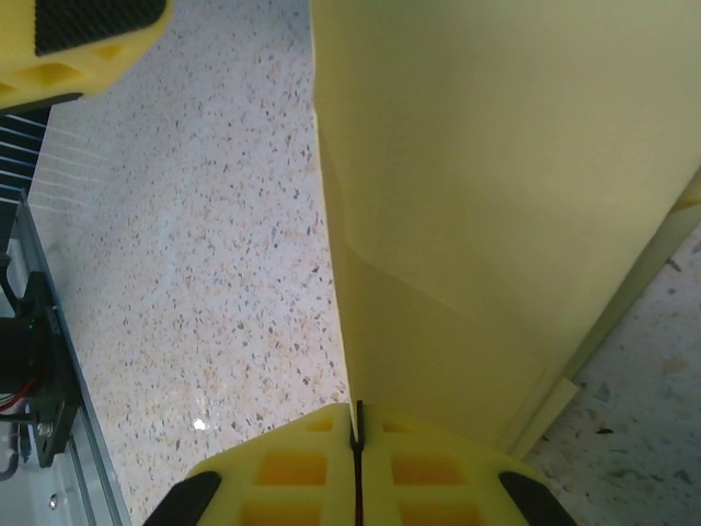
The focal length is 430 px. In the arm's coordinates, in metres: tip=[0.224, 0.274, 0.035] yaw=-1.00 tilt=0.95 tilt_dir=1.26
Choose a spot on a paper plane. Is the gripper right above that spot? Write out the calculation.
Paper plane: at (493, 197)
Going straight down, the gripper lands at: (415, 417)
Error right in the picture ≈ 0.025 m
Error up in the picture ≈ 0.052 m
Picture right, in the arm's axes = (cos(yaw), sin(yaw)) = (cos(-1.00), sin(-1.00)) = (0.540, -0.841)
Picture up, in the arm's axes = (-sin(yaw), cos(yaw)) = (0.841, 0.540)
Move = error right * picture right + error up * picture up = 0.025 * (0.540, -0.841) + 0.052 * (0.841, 0.540) = (0.057, 0.007) m
Goal = tip + move = (0.224, 0.274) + (0.057, 0.007) = (0.281, 0.281) m
Length of the move = sqrt(0.057^2 + 0.007^2) = 0.057 m
Lined up (within 0.02 m)? 0.057 >= 0.02, so no
